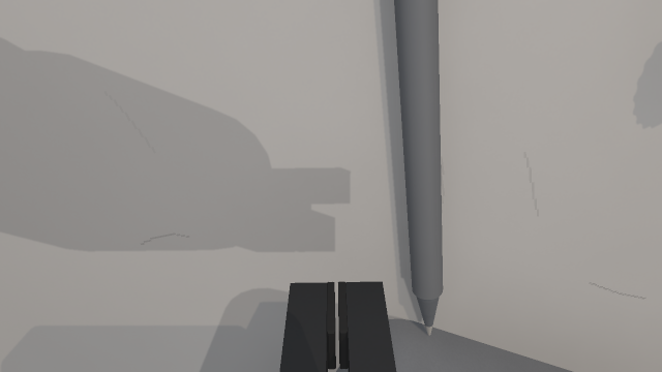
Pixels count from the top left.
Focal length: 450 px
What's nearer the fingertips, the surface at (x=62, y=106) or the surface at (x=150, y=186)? the surface at (x=150, y=186)
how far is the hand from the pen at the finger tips around 4.7 centimetres
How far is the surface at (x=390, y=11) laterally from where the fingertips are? right: 1.3 centimetres
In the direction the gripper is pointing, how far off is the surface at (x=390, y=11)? around 2.2 centimetres
